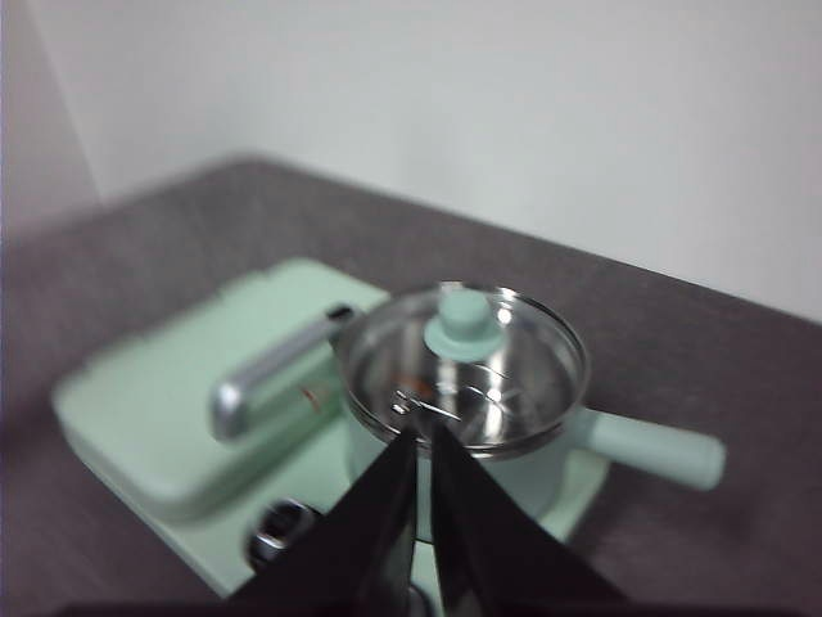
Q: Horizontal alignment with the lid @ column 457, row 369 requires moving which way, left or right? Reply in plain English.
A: In this image, the lid @ column 457, row 369 sits on the gripper's right.
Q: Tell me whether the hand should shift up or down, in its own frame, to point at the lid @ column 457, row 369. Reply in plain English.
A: For pointing at the lid @ column 457, row 369, the required vertical shift in the gripper's own frame is down.
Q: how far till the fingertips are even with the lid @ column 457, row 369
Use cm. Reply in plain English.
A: Depth-wise, along the approach, the lid @ column 457, row 369 lies in front of the fingers by 20.9 cm.
